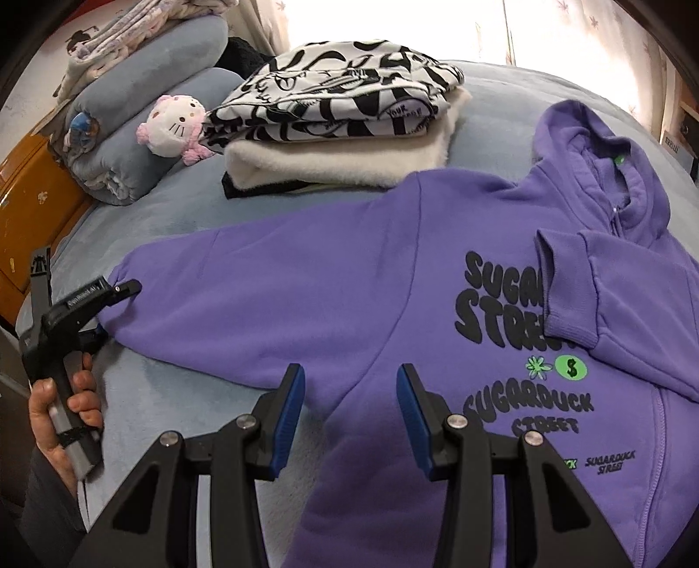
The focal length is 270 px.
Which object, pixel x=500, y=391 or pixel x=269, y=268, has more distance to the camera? pixel x=269, y=268
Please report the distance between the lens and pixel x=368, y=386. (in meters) 0.138 m
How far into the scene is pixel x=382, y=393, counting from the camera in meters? 0.136 m
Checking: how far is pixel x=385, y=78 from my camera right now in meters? 0.216 m
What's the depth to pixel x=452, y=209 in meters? 0.198 m
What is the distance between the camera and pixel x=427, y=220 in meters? 0.195 m
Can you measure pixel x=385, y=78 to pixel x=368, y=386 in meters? 0.299 m
